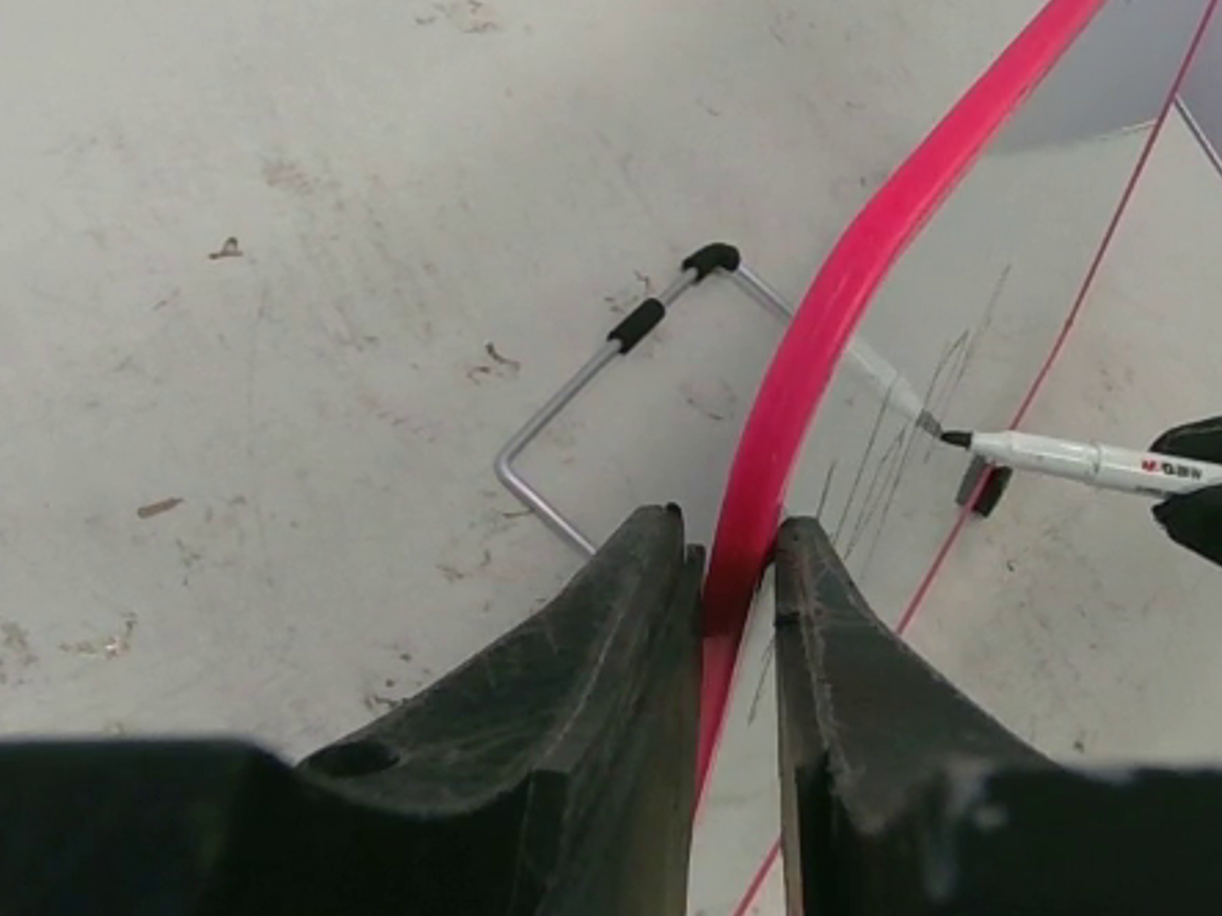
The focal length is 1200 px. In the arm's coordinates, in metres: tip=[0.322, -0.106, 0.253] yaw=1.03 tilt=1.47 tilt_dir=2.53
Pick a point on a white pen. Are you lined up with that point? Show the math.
White pen: at (1107, 467)
Going straight down, the gripper lands at: (252, 855)
Error right in the image: about 0.125 m
Error up in the image: about 0.068 m
Image right, in the arm's axes = (cos(yaw), sin(yaw)) = (cos(1.03), sin(1.03)) = (0.515, 0.857)
Image up, in the arm's axes = (-sin(yaw), cos(yaw)) = (-0.857, 0.515)
Move = error right * image right + error up * image up = 0.125 * (0.515, 0.857) + 0.068 * (-0.857, 0.515) = (0.006, 0.142) m
Goal = tip + move = (0.322, -0.106) + (0.006, 0.142) = (0.328, 0.036) m
Length of the move = sqrt(0.006^2 + 0.142^2) = 0.142 m
Lined up (within 0.02 m)? 0.142 >= 0.02, so no
